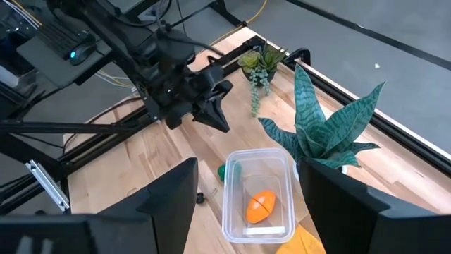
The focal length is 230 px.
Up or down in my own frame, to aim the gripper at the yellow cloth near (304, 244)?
down
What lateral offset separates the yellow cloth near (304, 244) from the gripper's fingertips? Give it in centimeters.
12.3 to the right
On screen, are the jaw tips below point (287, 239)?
no
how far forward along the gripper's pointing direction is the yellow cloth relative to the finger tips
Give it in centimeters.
21.2
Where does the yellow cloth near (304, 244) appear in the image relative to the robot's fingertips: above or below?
below
